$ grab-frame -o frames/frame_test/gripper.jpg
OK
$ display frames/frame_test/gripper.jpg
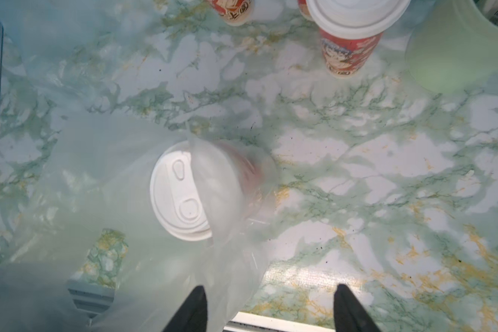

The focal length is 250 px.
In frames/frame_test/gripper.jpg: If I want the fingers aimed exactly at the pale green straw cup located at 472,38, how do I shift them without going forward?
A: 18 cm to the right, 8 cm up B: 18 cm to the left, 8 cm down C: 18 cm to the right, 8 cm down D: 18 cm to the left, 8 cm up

A

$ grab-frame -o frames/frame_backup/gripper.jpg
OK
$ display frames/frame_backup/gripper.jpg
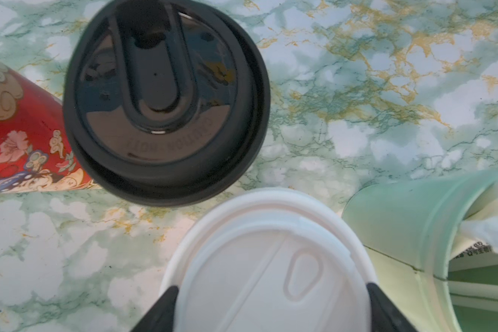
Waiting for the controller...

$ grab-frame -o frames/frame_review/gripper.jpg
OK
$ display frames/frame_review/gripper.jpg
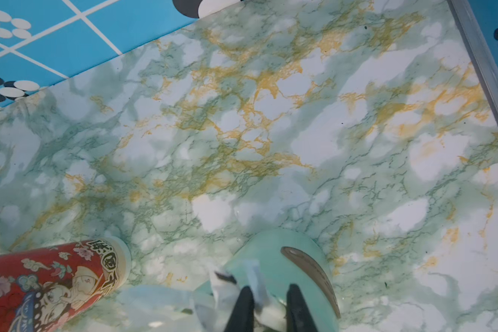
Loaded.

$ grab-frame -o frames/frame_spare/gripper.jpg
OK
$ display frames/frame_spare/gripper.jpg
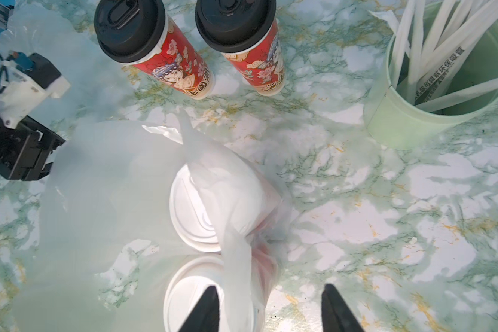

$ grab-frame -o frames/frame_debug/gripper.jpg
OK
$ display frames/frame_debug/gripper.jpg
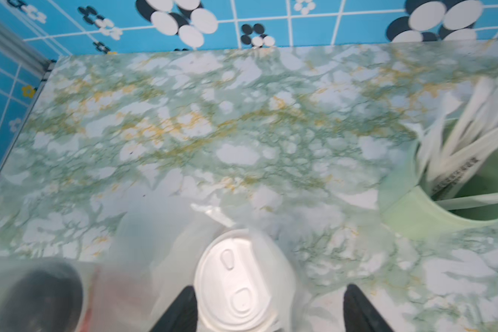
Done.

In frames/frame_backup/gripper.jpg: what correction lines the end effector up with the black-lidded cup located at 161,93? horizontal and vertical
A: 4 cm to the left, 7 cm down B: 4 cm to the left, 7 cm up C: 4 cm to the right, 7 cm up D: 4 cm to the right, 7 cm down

B

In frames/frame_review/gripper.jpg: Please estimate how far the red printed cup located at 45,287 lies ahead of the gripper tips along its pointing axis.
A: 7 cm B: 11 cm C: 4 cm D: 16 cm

A

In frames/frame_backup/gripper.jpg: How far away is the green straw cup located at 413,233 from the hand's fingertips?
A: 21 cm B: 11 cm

B

